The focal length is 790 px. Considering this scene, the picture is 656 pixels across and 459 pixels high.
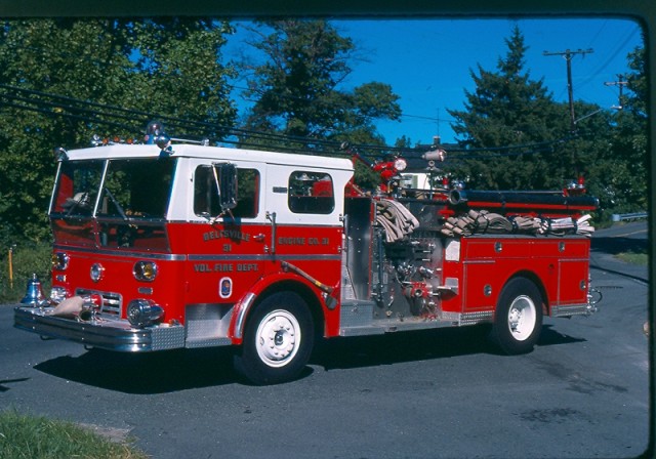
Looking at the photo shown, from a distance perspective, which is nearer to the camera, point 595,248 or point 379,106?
point 379,106

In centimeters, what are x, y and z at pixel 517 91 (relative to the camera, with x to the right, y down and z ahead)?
(430, -314, 1802)

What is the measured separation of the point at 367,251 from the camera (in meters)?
10.1

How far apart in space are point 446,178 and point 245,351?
4722 millimetres

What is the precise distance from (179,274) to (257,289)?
953mm

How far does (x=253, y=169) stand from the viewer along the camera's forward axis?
8.85 meters

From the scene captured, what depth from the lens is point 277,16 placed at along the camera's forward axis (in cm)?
551

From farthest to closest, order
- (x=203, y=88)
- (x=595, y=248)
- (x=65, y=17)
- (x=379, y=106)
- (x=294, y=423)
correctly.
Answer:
(x=595, y=248), (x=379, y=106), (x=203, y=88), (x=294, y=423), (x=65, y=17)

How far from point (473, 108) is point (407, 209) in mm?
8281

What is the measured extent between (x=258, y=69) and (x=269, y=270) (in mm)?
7134

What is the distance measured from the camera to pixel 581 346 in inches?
478

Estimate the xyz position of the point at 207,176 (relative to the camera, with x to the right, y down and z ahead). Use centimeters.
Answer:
(-128, -56, 845)

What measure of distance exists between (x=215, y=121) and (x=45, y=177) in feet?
11.1

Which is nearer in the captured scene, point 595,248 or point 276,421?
point 276,421

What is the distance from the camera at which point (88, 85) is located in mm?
14570

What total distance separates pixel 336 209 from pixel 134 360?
3242 millimetres

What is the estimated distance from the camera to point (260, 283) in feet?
28.4

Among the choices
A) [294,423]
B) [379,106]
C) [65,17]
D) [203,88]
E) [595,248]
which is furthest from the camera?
[595,248]

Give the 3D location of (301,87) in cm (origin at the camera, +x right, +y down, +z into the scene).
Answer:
(-50, -273, 1520)

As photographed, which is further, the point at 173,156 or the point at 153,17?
the point at 173,156

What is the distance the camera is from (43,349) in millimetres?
10961

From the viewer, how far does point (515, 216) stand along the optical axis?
11531mm

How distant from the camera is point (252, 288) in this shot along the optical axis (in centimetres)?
862
